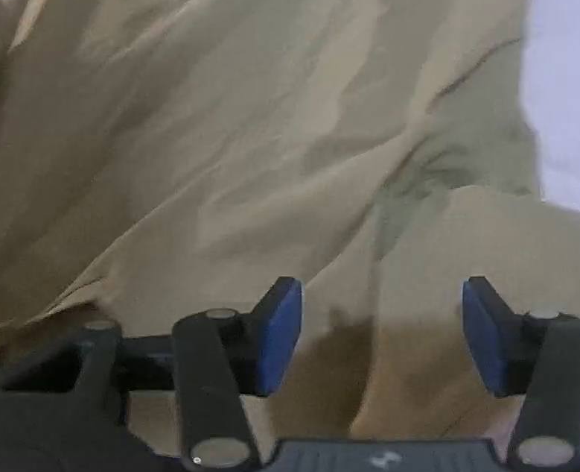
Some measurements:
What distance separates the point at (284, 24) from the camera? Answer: About 36.0 centimetres.
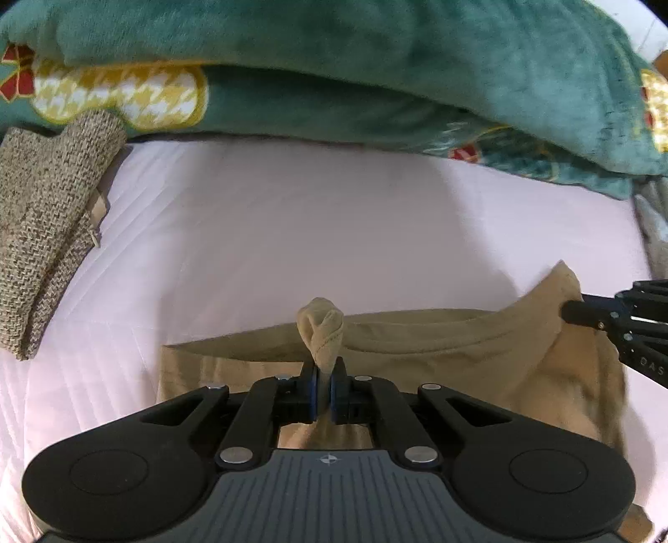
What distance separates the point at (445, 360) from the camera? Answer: About 19.8 centimetres.
